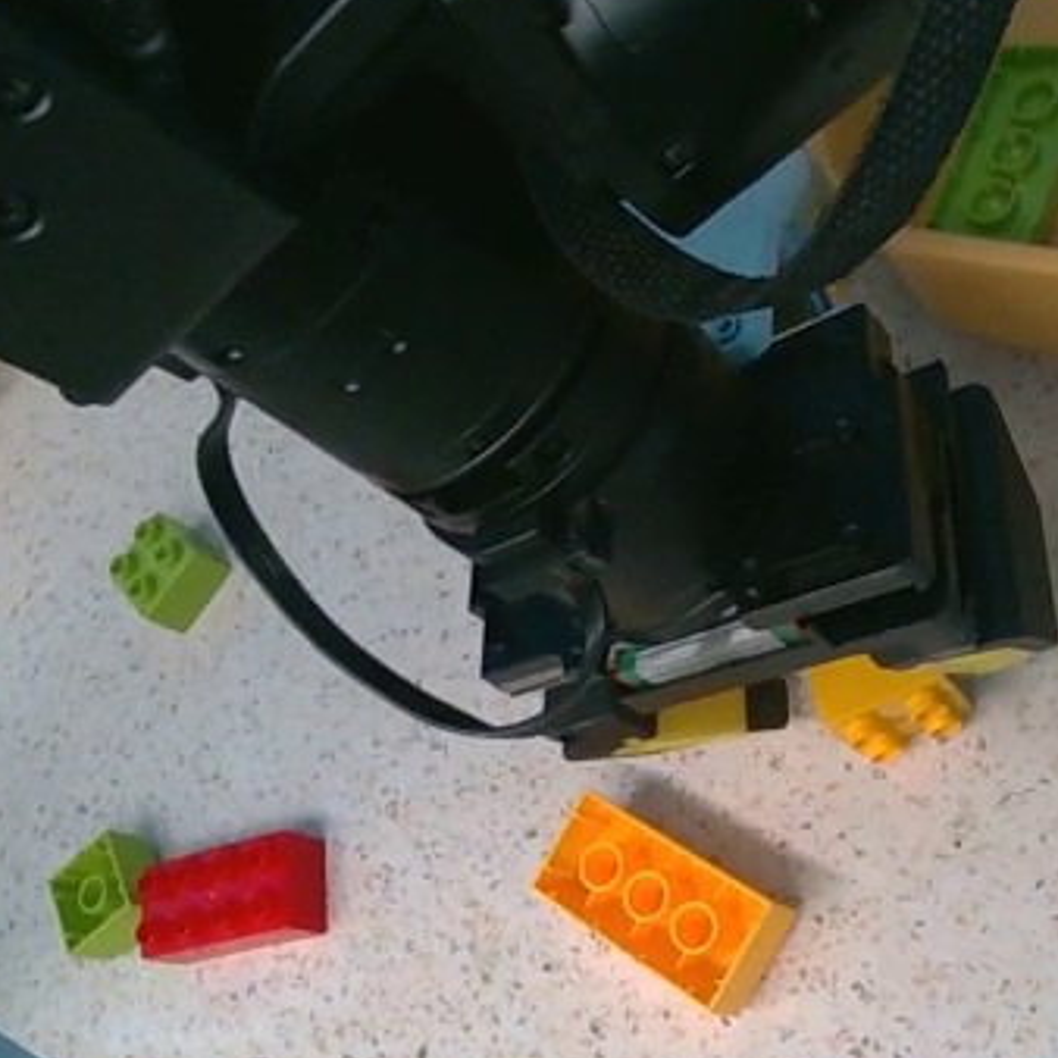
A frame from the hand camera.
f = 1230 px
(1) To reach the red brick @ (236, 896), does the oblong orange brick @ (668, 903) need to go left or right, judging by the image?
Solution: left
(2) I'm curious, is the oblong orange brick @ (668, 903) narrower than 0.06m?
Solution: yes
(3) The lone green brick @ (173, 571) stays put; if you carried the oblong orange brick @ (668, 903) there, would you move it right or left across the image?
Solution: left
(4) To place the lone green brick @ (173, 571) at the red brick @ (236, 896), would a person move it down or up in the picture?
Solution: down
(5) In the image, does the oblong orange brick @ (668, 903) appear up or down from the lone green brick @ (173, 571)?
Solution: down
